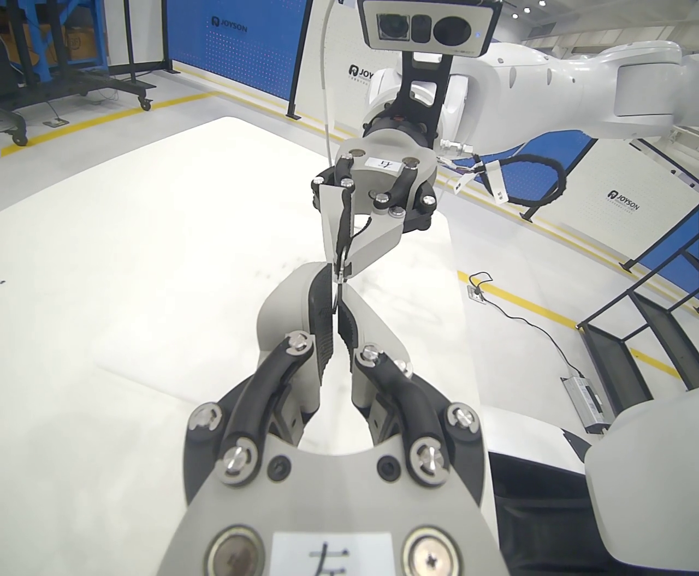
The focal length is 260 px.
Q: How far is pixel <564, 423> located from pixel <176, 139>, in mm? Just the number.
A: 1860
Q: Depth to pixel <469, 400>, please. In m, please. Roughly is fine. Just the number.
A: 0.31
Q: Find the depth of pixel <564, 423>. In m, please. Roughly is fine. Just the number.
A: 1.22
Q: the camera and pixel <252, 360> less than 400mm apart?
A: Yes.
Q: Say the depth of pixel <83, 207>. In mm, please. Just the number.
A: 293
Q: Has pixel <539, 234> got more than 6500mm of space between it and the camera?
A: No.
